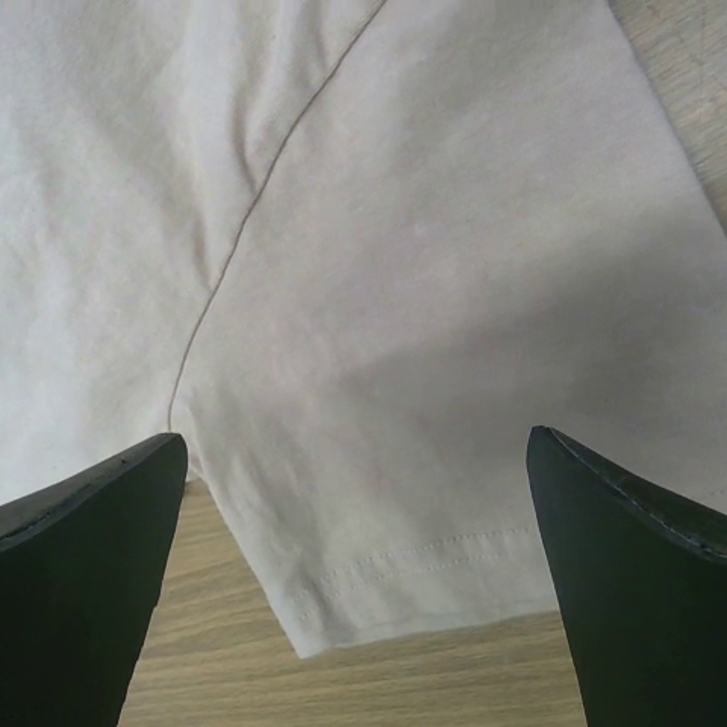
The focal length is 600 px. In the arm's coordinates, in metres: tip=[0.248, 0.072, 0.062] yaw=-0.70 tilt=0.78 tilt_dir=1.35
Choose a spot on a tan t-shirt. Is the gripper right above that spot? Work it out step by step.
Tan t-shirt: pixel (347, 243)
Spot straight below the gripper: (412, 406)
Gap right in the picture ≈ -0.019 m
Gap up in the picture ≈ 0.049 m
Picture right, in the arm's axes = (cos(yaw), sin(yaw)) = (cos(-0.70), sin(-0.70)) = (0.765, -0.644)
Picture up, in the arm's axes = (-sin(yaw), cos(yaw)) = (0.644, 0.765)
Move = gap right * picture right + gap up * picture up = -0.019 * (0.765, -0.644) + 0.049 * (0.644, 0.765) = (0.017, 0.050) m
Target = tip + move = (0.248, 0.072) + (0.017, 0.050) = (0.265, 0.122) m
Distance to move = sqrt(0.017^2 + 0.050^2) = 0.053 m
Lined up (within 0.02 m)? 0.053 >= 0.02, so no
